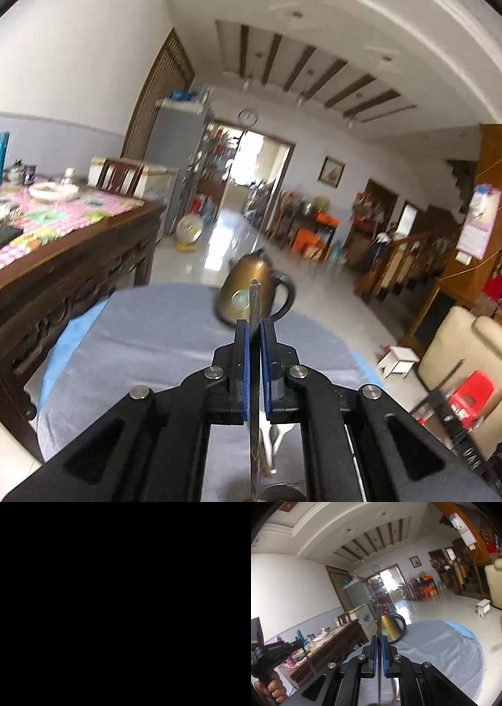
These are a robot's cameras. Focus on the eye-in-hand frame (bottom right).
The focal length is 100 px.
Q1. How much farther from the camera is the point at (404, 583) than the point at (393, 620) (metres)? A rough figure will do. Use a full sentence.
A1. The distance from the camera to the point at (404, 583) minus the distance to the point at (393, 620) comes out to 3.9 m.

Q2. What is the depth value of the kettle near (392, 627) (metres)? A rough figure will do. Use a full sentence.
A2. The photo places the kettle near (392, 627) at a depth of 0.6 m.

Q3. Tell me the distance between the camera and the point at (412, 611). I need it in metres. A rough figure will do. Use a full sentence.
A3. The distance between the lens and the point at (412, 611) is 3.0 m.

Q4. Judging from the image, how far is the point at (401, 571) from the point at (390, 581) (metres)? A rough figure will do. Use a full sentence.
A4. Between the point at (401, 571) and the point at (390, 581), the distance is 0.8 m.

Q5. is the point at (365, 552) behind the point at (401, 571) depth-wise
Return a boolean.
A5. False

Q6. Is distance camera to the point at (390, 581) smaller than 10 m? Return a boolean.
A6. True

Q7. Estimate depth: the point at (442, 606). I need it in metres. A rough figure will do. Use a full sentence.
A7. From the viewpoint of this photo, the point at (442, 606) is 2.2 m away.

